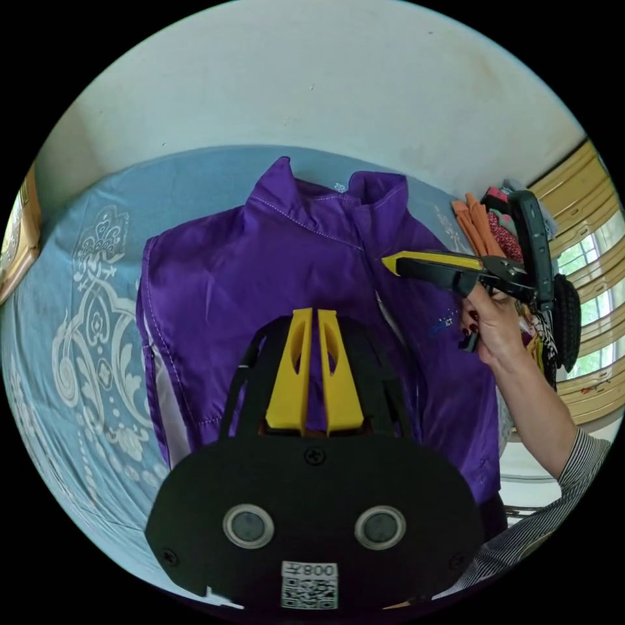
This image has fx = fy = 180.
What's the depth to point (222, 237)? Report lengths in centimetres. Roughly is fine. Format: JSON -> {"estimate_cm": 22}
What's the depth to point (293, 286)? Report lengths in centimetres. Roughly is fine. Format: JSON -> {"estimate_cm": 24}
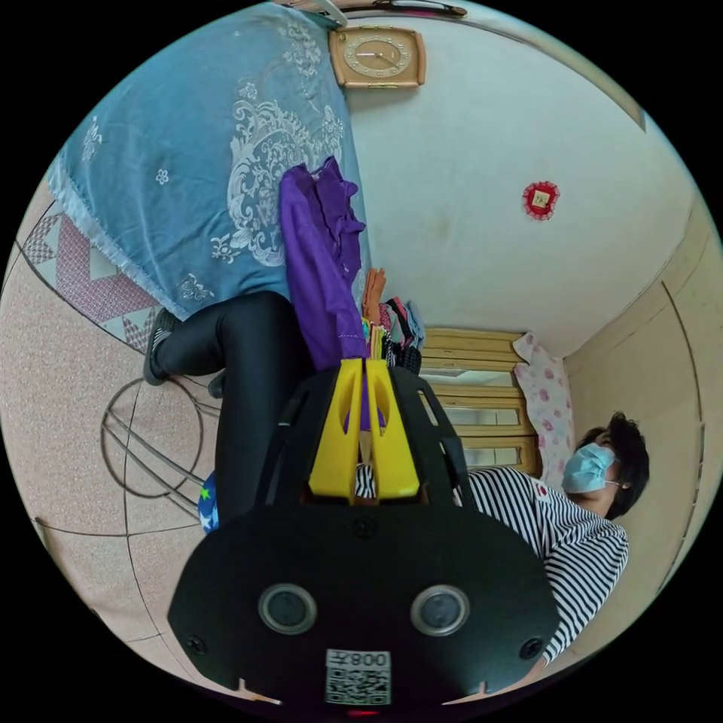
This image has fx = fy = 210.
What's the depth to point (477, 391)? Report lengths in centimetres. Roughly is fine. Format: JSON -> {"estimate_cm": 243}
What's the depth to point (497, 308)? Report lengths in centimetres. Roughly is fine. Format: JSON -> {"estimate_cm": 229}
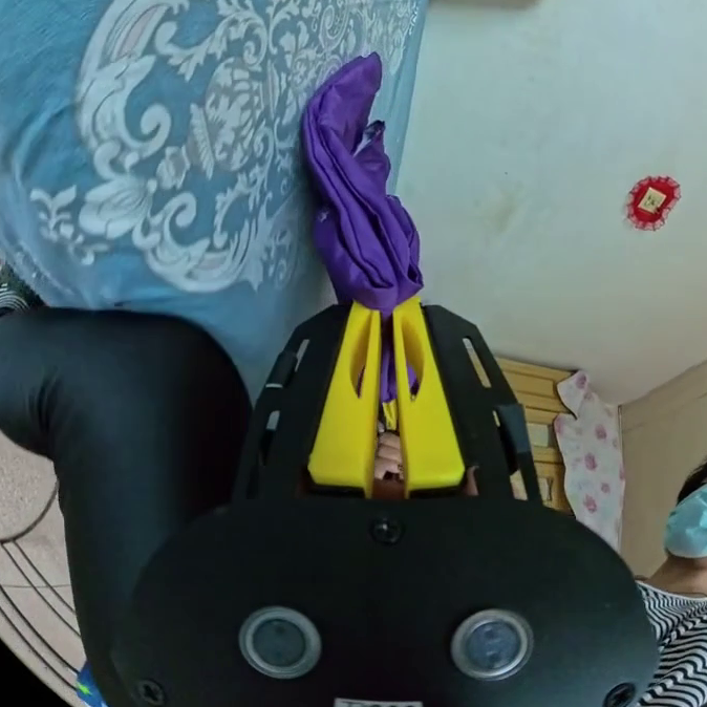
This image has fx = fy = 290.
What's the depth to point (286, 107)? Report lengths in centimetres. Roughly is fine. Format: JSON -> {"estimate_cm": 25}
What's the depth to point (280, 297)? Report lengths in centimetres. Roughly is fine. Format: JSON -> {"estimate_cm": 42}
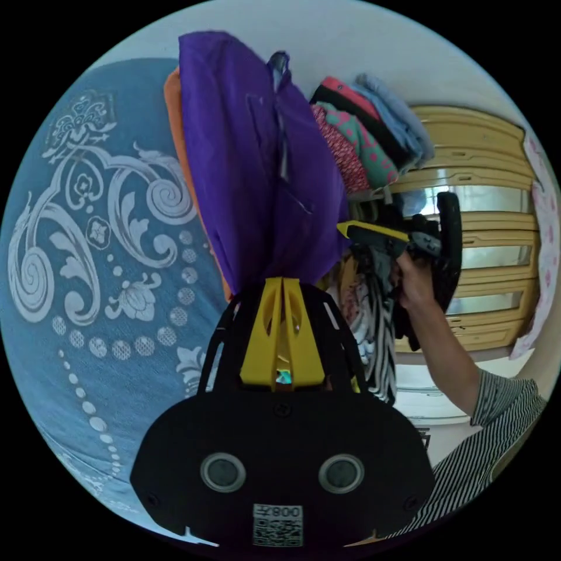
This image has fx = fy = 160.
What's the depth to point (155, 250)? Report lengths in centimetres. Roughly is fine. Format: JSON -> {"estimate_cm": 17}
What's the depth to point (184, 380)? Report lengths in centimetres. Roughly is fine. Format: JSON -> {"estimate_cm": 19}
